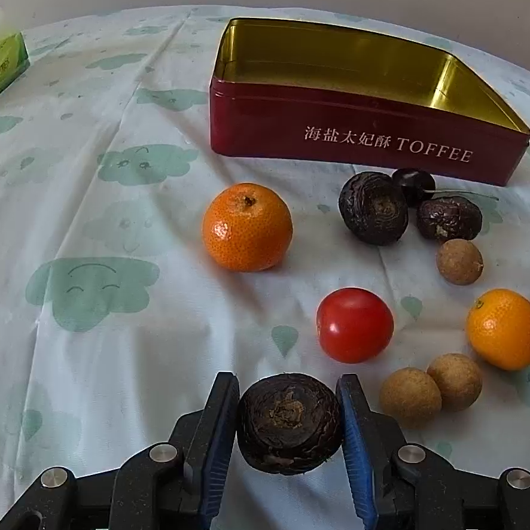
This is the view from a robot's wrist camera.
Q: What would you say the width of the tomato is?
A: About 30 mm
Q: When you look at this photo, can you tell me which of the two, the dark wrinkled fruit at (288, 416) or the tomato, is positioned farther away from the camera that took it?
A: The tomato
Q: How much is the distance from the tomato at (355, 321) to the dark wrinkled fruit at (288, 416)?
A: About 48 mm
